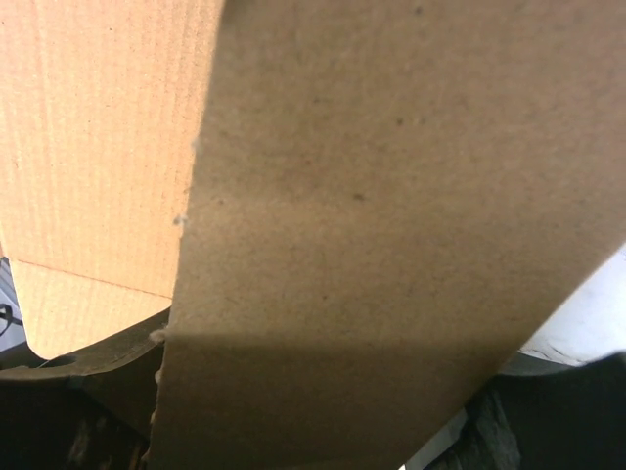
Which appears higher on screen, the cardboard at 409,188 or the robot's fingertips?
The cardboard at 409,188.
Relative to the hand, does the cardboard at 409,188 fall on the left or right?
Right.
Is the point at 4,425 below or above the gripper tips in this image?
Below.
